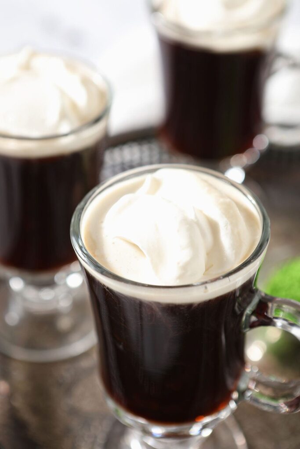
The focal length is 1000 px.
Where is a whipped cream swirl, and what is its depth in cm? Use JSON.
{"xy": [171, 228], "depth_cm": 36.9}
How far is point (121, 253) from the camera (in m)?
0.37
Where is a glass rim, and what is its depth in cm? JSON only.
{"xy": [151, 169], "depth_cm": 41.3}
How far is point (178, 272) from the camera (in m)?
0.36
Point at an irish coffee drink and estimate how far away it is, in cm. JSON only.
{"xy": [168, 318], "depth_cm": 36.7}
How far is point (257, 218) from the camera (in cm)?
39.2
